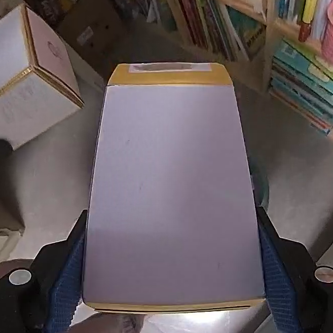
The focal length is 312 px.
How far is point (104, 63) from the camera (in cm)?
104.3
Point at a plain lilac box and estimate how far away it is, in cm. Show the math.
Location: (174, 199)
Endpoints: (91, 189), (251, 185)
Size in the image = √((251 - 91)² + (189 - 185)²) = 160 px
True size ≈ 5.8 cm
Depth = focal length · true size / size in the image = 312 · 5.8 / 160 = 11.3 cm
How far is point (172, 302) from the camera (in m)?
0.088
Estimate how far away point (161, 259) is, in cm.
9.4
